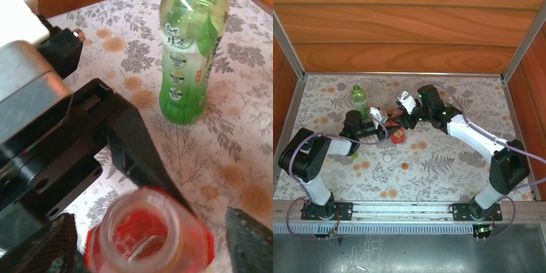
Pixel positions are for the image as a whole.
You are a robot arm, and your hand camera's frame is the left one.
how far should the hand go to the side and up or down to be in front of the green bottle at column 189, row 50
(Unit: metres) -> Right 0.040 m; up 0.042 m
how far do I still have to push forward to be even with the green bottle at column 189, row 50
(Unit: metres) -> Approx. 0.184 m
